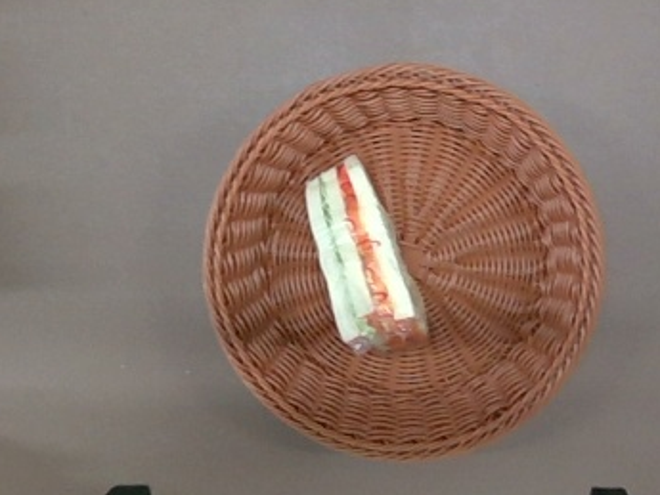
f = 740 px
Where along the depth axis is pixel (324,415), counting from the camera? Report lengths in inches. 22.6 inches
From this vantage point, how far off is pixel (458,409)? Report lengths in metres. 0.575 metres
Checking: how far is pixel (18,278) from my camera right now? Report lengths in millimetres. 638 millimetres
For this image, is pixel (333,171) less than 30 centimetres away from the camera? no
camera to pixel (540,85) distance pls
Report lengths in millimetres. 570 millimetres
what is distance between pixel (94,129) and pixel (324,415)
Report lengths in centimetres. 28.9 centimetres
